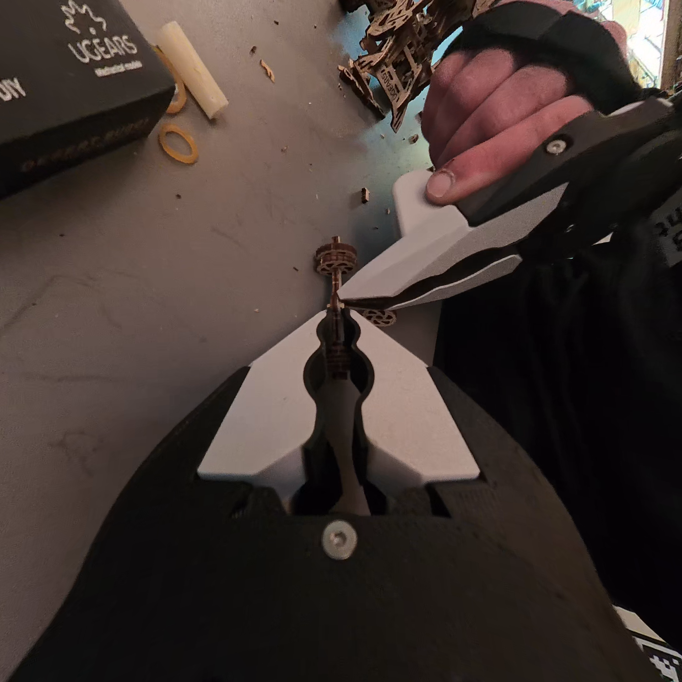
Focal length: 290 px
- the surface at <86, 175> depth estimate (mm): 82
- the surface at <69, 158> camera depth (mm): 73
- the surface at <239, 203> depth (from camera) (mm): 121
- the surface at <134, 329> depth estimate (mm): 87
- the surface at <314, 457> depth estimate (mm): 72
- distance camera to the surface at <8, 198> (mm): 69
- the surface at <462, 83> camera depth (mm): 137
